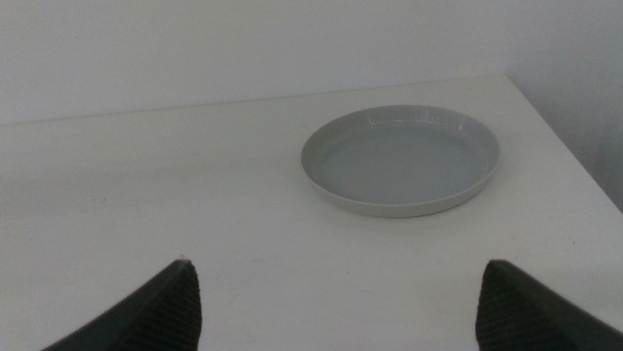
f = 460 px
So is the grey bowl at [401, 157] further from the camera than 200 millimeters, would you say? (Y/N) Y
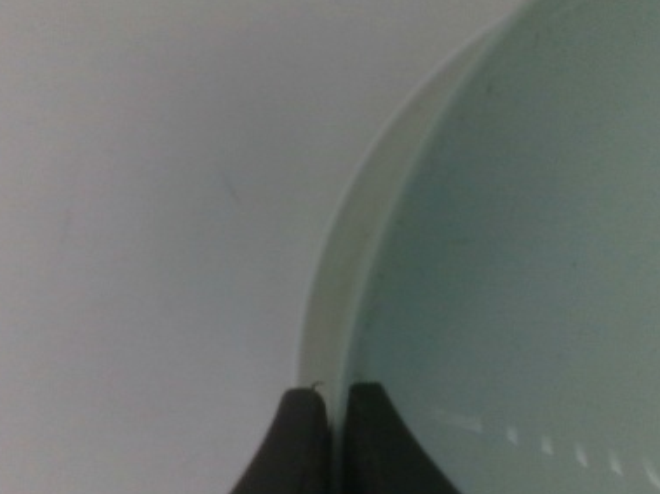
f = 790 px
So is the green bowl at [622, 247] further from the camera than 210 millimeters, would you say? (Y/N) N
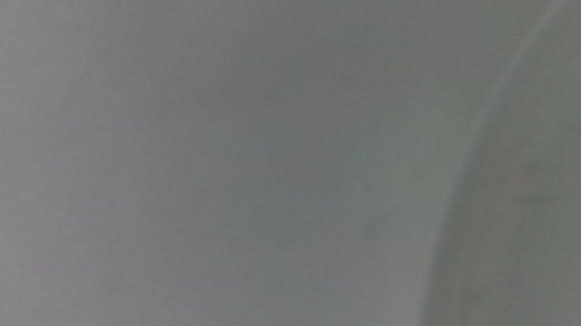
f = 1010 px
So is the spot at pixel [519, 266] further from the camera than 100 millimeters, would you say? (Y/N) Y
